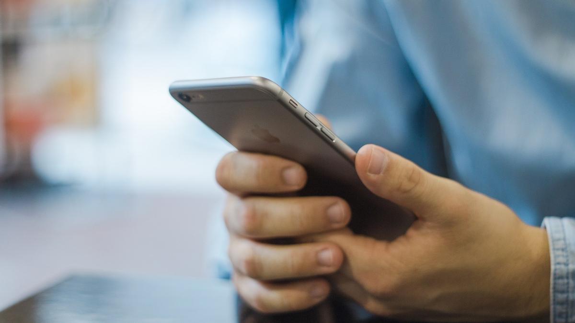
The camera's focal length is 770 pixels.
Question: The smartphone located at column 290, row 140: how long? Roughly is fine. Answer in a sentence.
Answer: The real-world length of the smartphone located at column 290, row 140 comes to approximately 13cm.

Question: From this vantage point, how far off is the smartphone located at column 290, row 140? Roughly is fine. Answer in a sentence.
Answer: In camera coordinates, the smartphone located at column 290, row 140 has a depth of 37cm.

